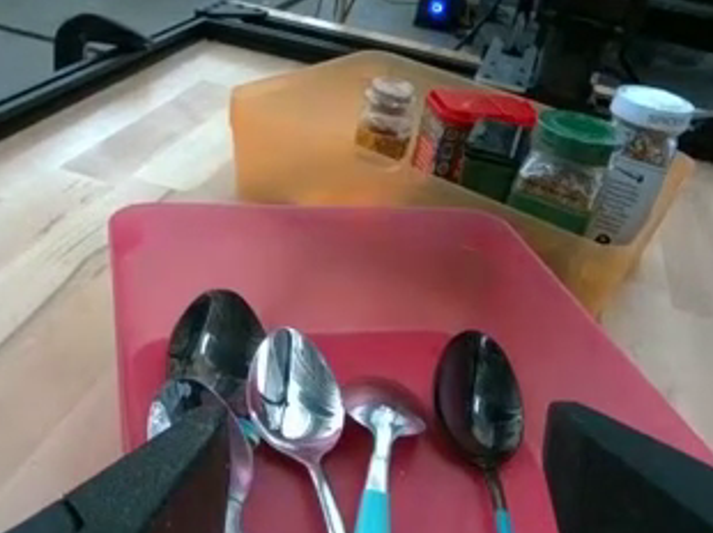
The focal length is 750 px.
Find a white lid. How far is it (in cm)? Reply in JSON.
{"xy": [652, 109], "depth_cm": 35.5}
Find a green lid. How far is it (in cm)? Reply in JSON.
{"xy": [576, 136], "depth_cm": 35.6}
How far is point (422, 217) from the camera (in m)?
0.361
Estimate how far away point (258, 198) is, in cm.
47.6
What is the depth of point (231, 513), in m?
0.261
